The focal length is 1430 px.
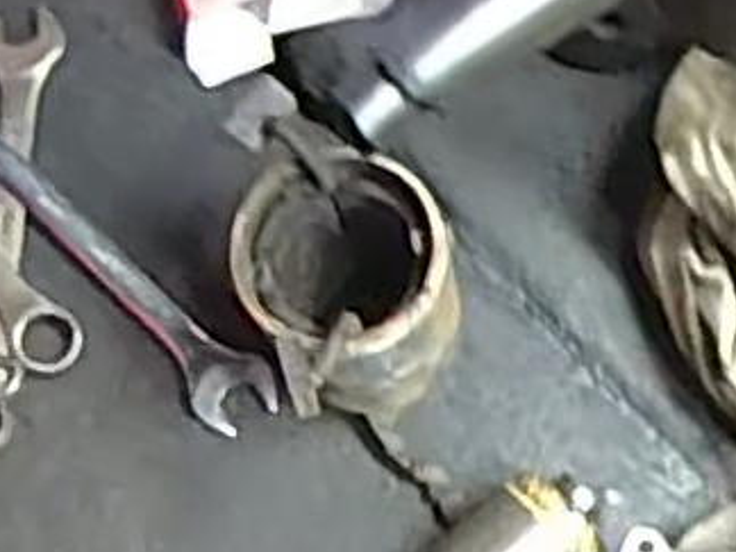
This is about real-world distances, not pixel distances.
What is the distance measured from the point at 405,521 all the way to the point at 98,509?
128 millimetres

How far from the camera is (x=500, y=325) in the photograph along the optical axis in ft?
2.011

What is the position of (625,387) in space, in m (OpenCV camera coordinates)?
(0.109, 0.047, 0.601)

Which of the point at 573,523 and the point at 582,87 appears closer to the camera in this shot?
the point at 573,523

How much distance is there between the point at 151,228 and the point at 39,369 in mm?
84

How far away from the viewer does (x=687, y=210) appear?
0.563 meters

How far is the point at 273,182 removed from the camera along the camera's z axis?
0.514 metres

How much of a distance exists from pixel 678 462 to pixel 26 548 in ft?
0.891

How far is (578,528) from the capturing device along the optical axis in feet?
1.736

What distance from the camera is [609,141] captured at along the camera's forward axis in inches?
24.95

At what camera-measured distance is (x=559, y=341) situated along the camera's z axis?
609 mm

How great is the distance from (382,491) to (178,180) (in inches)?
6.67

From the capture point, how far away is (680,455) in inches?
23.18

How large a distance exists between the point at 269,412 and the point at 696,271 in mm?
187

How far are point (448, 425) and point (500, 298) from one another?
63 mm

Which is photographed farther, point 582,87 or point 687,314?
point 582,87

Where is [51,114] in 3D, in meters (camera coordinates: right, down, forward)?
(-0.143, -0.072, 0.663)

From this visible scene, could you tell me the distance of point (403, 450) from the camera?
0.584 metres

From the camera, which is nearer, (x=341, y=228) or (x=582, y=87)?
(x=341, y=228)

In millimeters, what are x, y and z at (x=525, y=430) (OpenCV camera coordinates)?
(66, 65, 596)

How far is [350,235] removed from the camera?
0.562 meters
